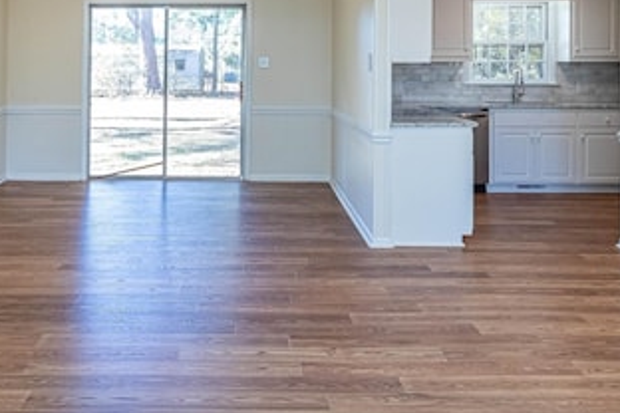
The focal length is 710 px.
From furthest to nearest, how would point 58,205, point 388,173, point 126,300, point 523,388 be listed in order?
point 58,205 > point 388,173 > point 126,300 > point 523,388

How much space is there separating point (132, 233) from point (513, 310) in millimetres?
2964

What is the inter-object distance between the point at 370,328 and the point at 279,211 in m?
2.89

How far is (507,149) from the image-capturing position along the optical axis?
24.0 ft

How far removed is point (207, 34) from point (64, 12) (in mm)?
1548

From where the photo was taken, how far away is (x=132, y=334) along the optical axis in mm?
3449

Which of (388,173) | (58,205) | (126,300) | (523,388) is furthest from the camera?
(58,205)

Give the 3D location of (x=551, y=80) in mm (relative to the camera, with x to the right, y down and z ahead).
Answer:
(2586, -1351, 7403)

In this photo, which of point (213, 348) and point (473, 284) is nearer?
point (213, 348)

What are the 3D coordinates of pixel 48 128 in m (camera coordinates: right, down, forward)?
(-2.85, -0.87, 7.82)

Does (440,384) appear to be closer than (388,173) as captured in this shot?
Yes

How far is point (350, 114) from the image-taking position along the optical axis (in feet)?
20.3

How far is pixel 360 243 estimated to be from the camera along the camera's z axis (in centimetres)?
523

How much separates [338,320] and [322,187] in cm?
397

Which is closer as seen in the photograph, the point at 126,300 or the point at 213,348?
the point at 213,348

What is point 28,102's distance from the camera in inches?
305

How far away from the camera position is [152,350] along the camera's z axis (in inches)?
128

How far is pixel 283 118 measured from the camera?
7.75 metres

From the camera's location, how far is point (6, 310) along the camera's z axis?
3.78 m

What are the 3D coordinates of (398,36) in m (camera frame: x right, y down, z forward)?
(0.63, -1.20, 4.90)

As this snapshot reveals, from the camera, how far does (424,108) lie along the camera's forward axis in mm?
7427

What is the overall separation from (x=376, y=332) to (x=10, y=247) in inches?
114

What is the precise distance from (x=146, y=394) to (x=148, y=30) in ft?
18.5
